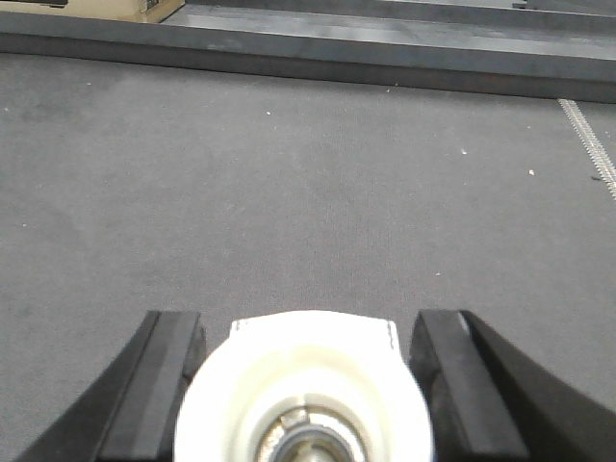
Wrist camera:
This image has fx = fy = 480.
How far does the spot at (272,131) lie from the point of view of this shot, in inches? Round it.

That's 29 inches.

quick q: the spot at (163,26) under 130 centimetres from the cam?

Yes

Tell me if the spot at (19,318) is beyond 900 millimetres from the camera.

No

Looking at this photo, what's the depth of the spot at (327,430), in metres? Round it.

That's 0.09 metres.

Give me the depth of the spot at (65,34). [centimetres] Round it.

Estimated at 84 centimetres.

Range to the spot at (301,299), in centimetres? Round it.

About 52 centimetres from the camera.

